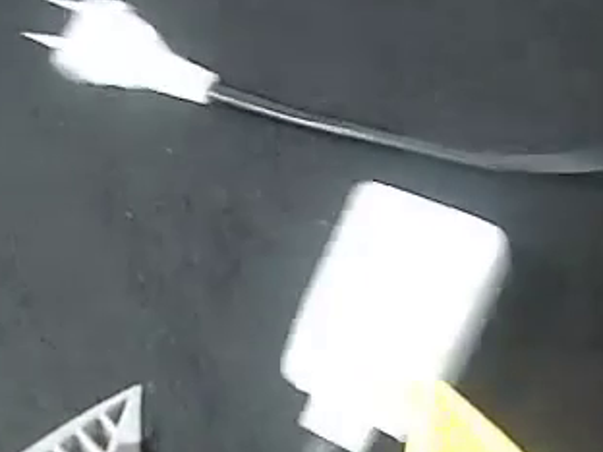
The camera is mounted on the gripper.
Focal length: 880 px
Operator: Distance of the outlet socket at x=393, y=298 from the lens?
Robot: about 18.8 centimetres
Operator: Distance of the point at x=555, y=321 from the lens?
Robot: about 19.8 centimetres
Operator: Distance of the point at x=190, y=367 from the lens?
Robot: about 21.6 centimetres
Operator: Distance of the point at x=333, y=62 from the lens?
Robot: about 23.4 centimetres
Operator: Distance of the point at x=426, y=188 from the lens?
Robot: about 21.6 centimetres
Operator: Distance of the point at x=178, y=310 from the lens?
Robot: about 22.2 centimetres
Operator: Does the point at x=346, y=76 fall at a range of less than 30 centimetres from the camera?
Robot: yes
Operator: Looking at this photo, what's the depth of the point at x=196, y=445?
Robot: about 20.9 centimetres
